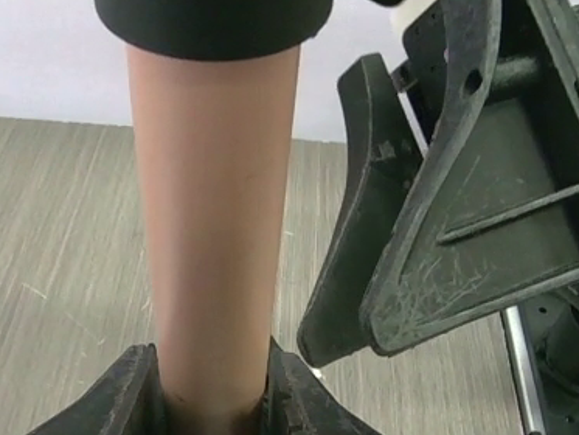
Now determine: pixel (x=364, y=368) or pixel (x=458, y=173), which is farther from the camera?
pixel (x=364, y=368)
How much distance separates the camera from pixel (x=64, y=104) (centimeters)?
72.8
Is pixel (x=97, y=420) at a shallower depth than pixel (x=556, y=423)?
yes
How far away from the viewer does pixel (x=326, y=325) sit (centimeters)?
22.0
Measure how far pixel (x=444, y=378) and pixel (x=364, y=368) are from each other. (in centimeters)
6.1
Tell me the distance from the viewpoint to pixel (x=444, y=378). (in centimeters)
51.5
